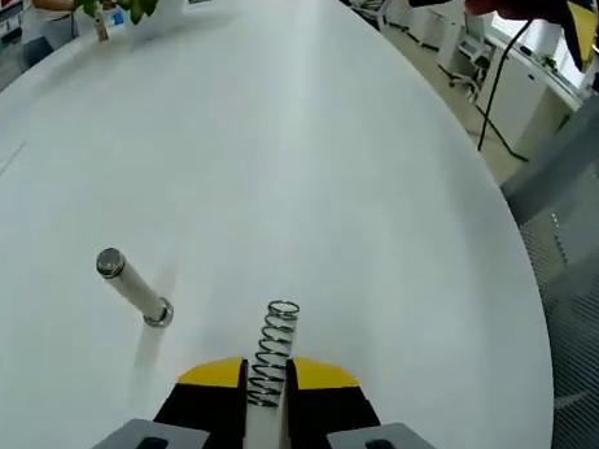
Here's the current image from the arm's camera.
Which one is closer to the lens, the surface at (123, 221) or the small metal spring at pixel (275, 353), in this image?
The small metal spring at pixel (275, 353) is in front.

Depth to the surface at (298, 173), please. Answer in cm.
I'd say 19.6 cm.

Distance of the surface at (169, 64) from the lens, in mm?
That's 329 mm.

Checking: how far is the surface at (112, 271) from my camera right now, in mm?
Around 80 mm.

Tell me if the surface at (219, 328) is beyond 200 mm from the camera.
No

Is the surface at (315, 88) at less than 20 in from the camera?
Yes

